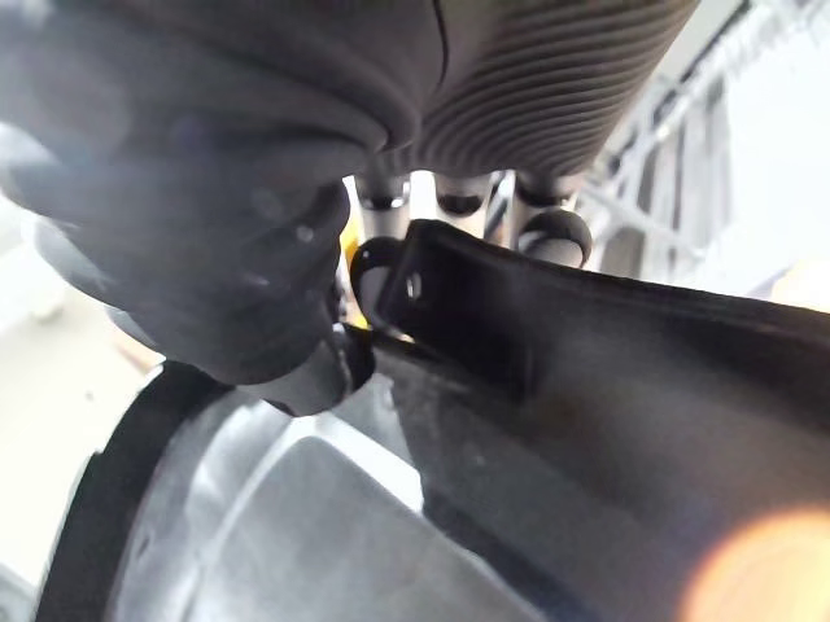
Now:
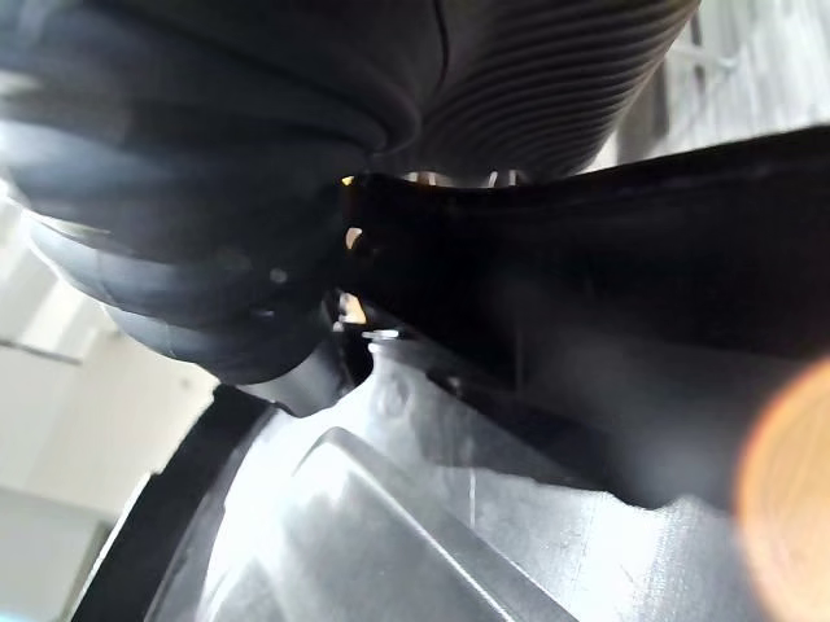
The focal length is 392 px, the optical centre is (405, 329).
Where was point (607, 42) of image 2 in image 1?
on the gripper
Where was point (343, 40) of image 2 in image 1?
on the gripper
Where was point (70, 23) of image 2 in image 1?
on the gripper
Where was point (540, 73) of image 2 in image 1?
on the gripper
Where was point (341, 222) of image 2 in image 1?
on the gripper
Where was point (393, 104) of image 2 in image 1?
on the gripper
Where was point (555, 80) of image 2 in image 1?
on the gripper
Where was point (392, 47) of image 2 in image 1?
on the gripper
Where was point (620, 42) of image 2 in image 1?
on the gripper
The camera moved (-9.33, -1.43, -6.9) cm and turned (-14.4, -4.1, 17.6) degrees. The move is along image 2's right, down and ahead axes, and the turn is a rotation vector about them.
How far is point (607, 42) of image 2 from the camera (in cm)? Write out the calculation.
Same point in image 1: it moves with the camera, so can't triangulate
Depth by eye ≈ 6.4 cm
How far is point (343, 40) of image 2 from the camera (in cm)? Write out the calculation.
Same point in image 1: it moves with the camera, so can't triangulate
Depth by eye ≈ 5.7 cm
